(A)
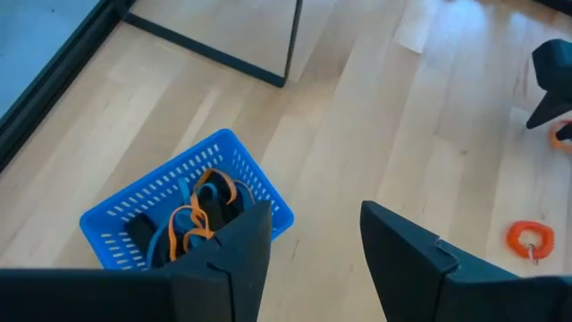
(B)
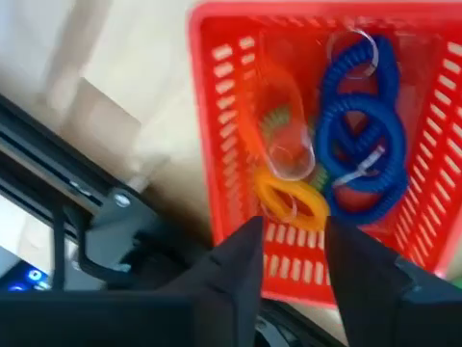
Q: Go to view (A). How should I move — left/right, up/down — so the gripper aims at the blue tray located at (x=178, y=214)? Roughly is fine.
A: Left: 118 mm and down: 88 mm
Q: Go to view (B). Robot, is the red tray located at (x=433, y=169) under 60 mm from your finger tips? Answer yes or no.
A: No
